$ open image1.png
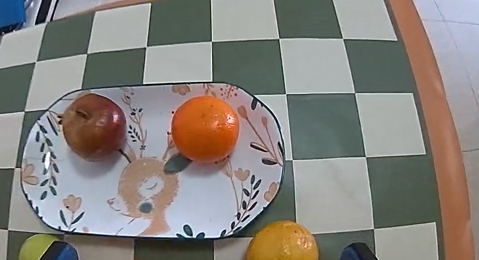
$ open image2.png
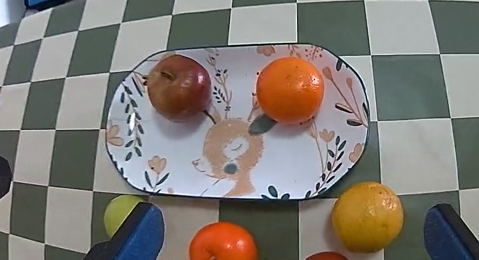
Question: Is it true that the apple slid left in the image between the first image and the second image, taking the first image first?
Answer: No.

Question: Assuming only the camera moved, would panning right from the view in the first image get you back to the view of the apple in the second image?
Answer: No.

